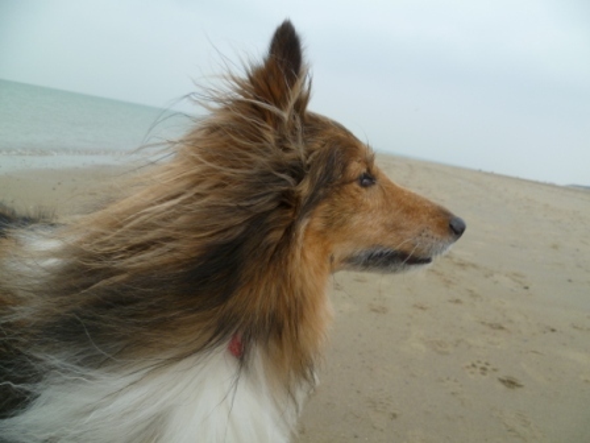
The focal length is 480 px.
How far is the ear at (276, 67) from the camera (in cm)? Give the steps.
Opposite edges: (284, 20), (283, 109)
Real size ≈ 9.1 cm
Size in the image = √((284 − 283)² + (109 − 20)²) = 89 px
Distance from the camera = focal length × real size / size in the image = 480 × 9.1 / 89 = 49.1 cm
